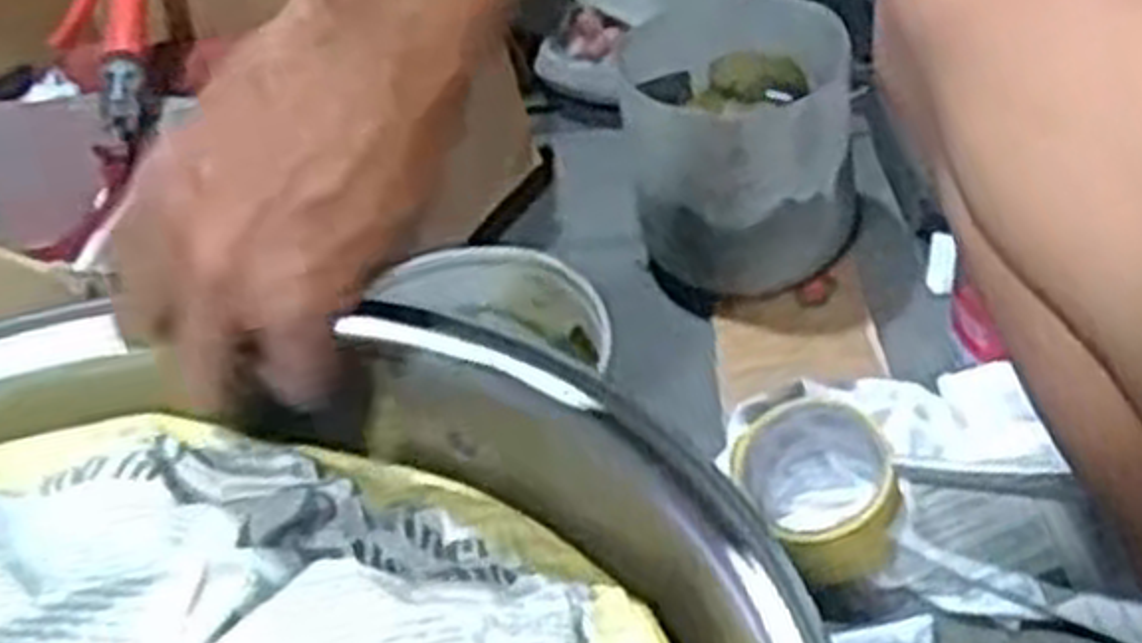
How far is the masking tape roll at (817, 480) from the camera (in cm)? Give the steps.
Endpoints: (764, 406), (882, 571)
Actual size ≈ 11.2 cm
Size in pixels = sqrt((882 - 764)^2 + (571 - 406)^2) = 203 px
Focal length ≈ 1530 px
Distance = focal length * actual size / size in pixels = 1530 * 11.2 / 203 = 84.4 cm
